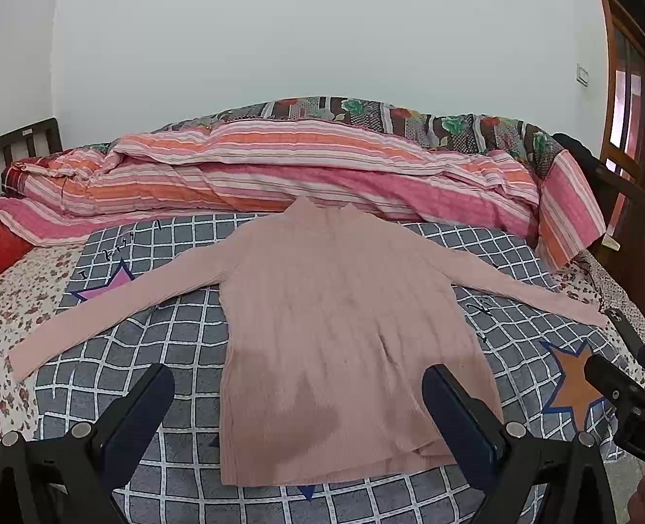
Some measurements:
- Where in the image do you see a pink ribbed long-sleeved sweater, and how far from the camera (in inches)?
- 332,333, 13.6 in
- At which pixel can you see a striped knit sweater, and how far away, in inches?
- I can't answer that: there isn't a striped knit sweater in the photo.
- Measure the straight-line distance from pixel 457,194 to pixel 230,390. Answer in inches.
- roughly 23.8 in
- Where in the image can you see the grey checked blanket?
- 168,347
